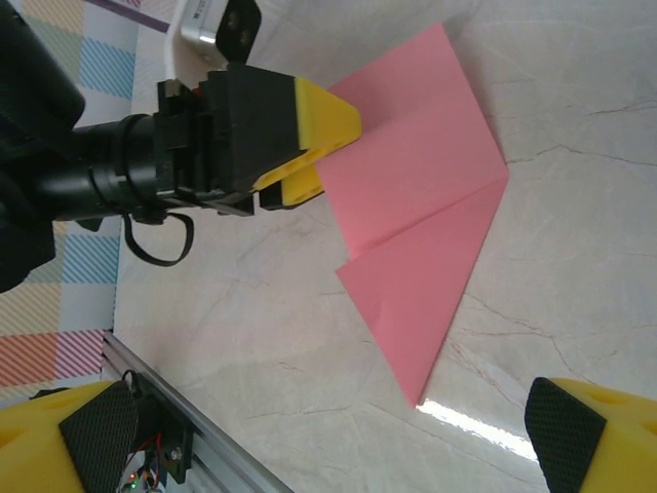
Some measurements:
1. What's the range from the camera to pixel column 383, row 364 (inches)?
9.9 in
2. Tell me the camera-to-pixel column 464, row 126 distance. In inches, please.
8.4 in
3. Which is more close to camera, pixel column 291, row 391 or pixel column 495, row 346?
pixel column 495, row 346
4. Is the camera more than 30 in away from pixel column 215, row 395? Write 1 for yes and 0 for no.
0
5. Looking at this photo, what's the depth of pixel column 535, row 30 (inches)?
7.6 in
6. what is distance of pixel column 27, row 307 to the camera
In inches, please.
26.7 in
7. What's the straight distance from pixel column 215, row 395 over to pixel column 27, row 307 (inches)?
18.7 in
